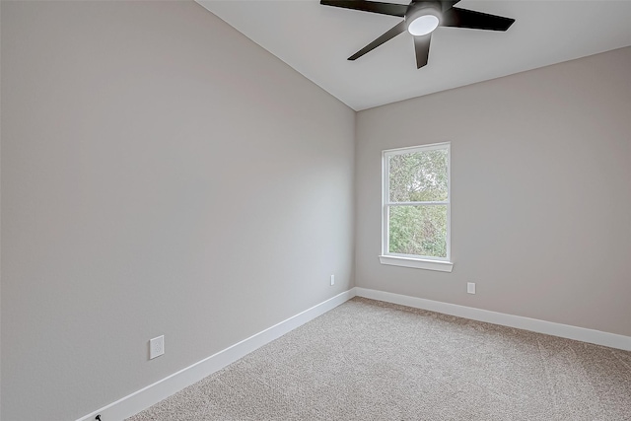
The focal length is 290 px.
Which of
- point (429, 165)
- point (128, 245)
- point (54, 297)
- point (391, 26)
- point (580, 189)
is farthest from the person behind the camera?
point (429, 165)

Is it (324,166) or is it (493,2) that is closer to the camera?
(493,2)

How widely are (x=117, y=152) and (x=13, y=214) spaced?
53 cm

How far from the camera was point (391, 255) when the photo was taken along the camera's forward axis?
12.4ft

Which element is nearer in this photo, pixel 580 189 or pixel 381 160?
pixel 580 189

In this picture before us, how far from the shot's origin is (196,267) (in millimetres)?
2016

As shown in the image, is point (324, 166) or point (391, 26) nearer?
point (391, 26)

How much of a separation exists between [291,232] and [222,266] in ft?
2.75

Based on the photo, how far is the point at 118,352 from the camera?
1612mm

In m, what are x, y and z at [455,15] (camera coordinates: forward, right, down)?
(1.68, 0.82, -1.15)

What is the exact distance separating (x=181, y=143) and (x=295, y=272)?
162 centimetres

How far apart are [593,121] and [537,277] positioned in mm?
1517

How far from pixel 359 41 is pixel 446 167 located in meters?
1.78

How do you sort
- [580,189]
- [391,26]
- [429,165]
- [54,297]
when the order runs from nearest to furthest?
[54,297] < [391,26] < [580,189] < [429,165]

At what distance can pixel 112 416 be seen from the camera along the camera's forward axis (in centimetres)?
158

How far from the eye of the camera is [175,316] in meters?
1.89

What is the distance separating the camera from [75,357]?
4.77 ft

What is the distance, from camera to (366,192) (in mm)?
3938

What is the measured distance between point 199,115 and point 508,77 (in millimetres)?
3051

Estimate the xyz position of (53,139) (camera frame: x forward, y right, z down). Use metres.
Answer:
(1.38, -1.26, -0.34)

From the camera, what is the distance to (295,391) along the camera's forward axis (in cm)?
188

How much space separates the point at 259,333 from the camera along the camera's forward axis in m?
2.50

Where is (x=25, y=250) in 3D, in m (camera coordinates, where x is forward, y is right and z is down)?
(1.30, -1.32, 0.18)
